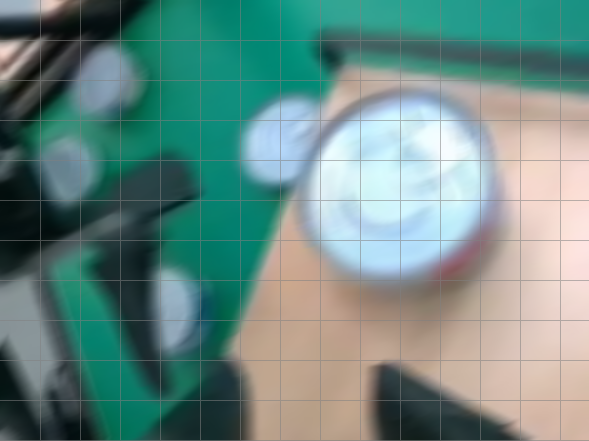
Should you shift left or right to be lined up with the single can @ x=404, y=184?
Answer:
right
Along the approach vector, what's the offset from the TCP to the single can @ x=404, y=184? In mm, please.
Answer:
144
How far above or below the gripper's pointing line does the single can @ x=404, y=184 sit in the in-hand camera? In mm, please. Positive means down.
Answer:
-15
